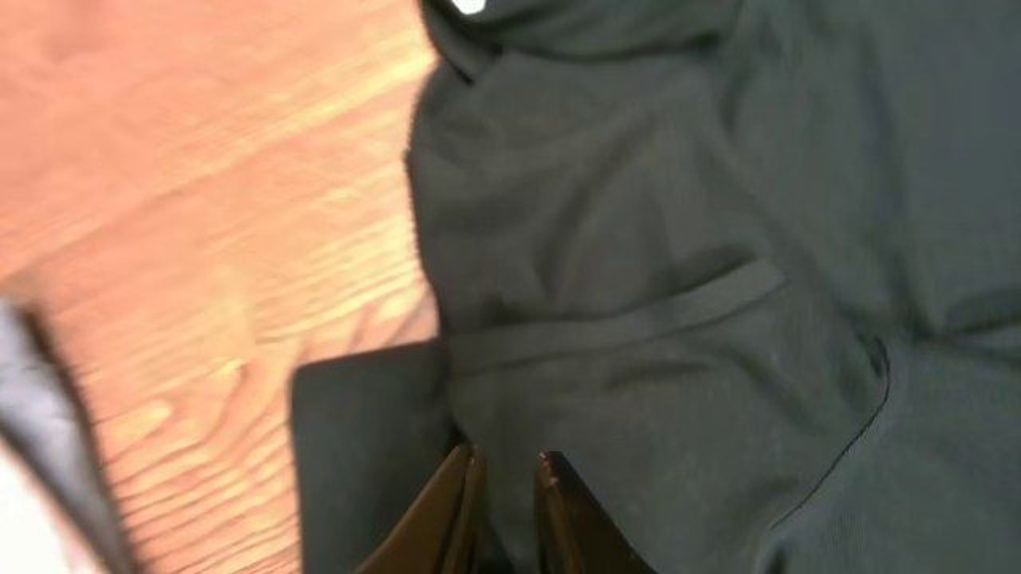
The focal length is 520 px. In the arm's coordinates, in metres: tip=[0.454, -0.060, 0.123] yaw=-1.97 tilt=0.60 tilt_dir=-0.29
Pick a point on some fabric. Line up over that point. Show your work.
Fabric: pixel (713, 174)
Spot straight below the gripper: (531, 409)
Offset right in the image ≈ 0.080 m
Offset up in the image ≈ 0.102 m
Image right, in the arm's axes = (cos(yaw), sin(yaw)) = (cos(-1.97), sin(-1.97)) = (-0.389, -0.921)
Image up, in the arm's axes = (-sin(yaw), cos(yaw)) = (0.921, -0.389)
Move = offset right * image right + offset up * image up = 0.080 * (-0.389, -0.921) + 0.102 * (0.921, -0.389) = (0.063, -0.113) m
New position = tip + move = (0.454, -0.060) + (0.063, -0.113) = (0.517, -0.173) m
Distance to move = sqrt(0.063^2 + (-0.113)^2) = 0.129 m
Lined up before the move (within 0.02 m)? 0.129 >= 0.02, so no
